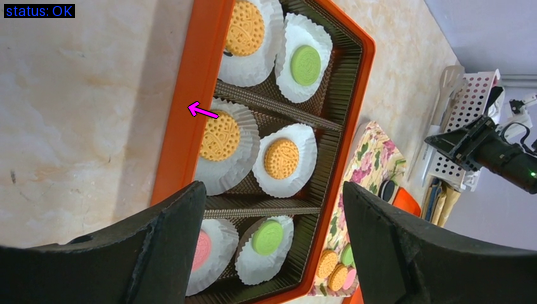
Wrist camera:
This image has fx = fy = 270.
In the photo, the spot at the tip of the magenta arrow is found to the left of the gripper.
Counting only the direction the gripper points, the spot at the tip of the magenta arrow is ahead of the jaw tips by 8 centimeters.
